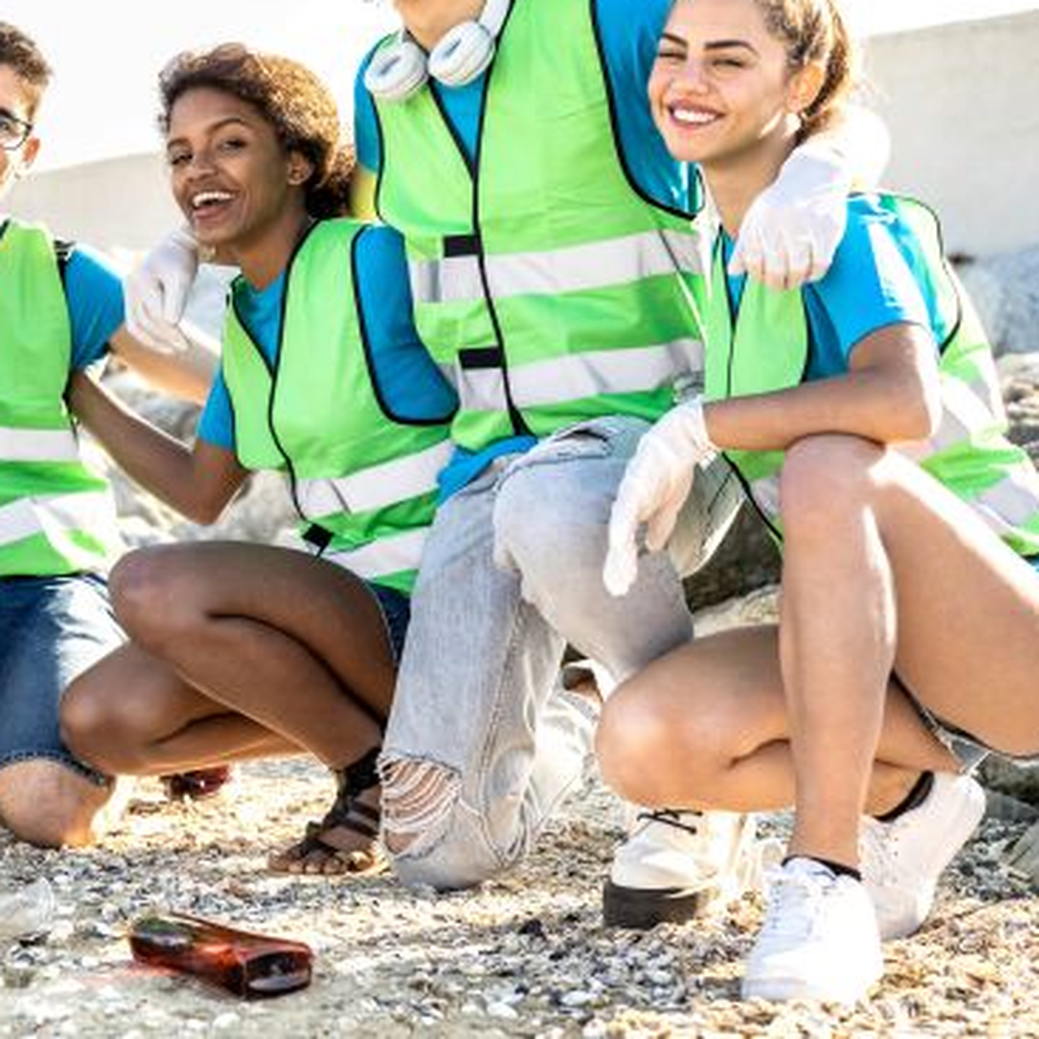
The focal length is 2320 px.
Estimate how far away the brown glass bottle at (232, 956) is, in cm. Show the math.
Edges: (128, 935), (313, 979)
True size ≈ 26.6 cm
Size in pixels = sqrt((313 - 128)^2 + (979 - 935)^2) = 190 px
Distance = focal length * true size / size in pixels = 2320 * 26.6 / 190 = 324.8 cm
